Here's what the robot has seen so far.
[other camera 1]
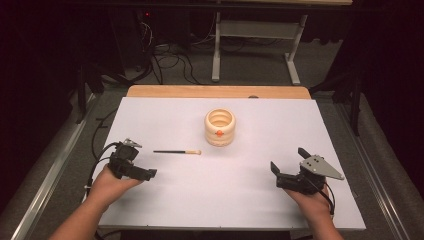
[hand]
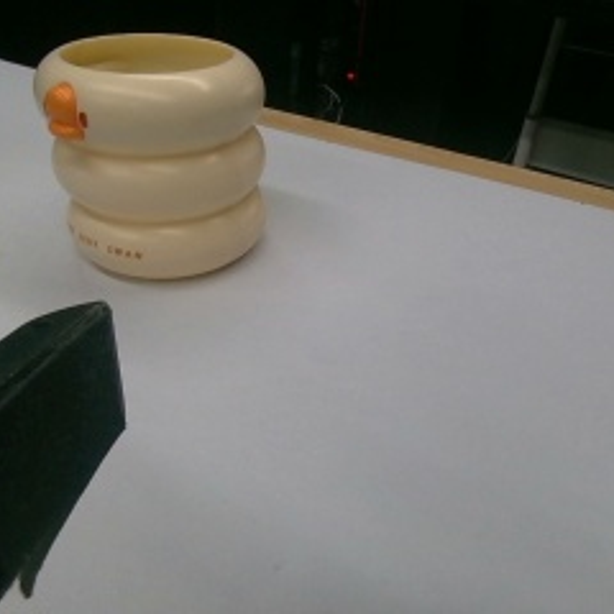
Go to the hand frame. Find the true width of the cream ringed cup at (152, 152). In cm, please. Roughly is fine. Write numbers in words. ten centimetres
